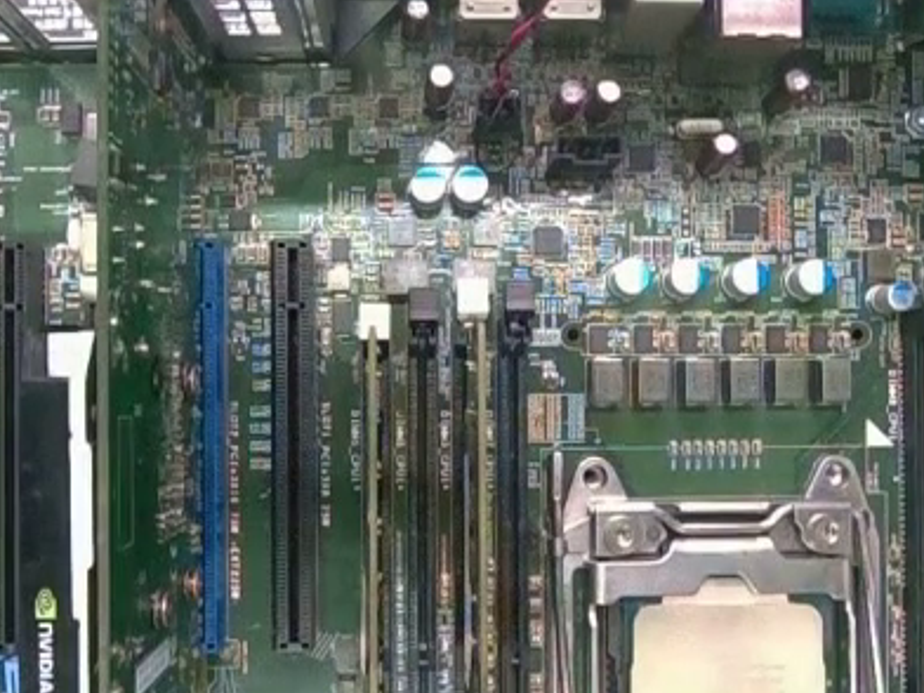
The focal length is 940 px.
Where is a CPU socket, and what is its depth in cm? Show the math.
Position in the image: (722, 665)
Edges: (554, 660), (884, 657)
Span in pixels = √((884 − 554)² + (660 − 657)²) = 330 px
Actual span ≈ 7.5 cm
Depth = focal length × actual span ÷ span in pixels = 940 × 7.5 ÷ 330 = 21.4 cm
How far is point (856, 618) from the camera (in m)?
0.214
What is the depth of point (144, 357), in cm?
15.9
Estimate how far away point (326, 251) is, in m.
0.213
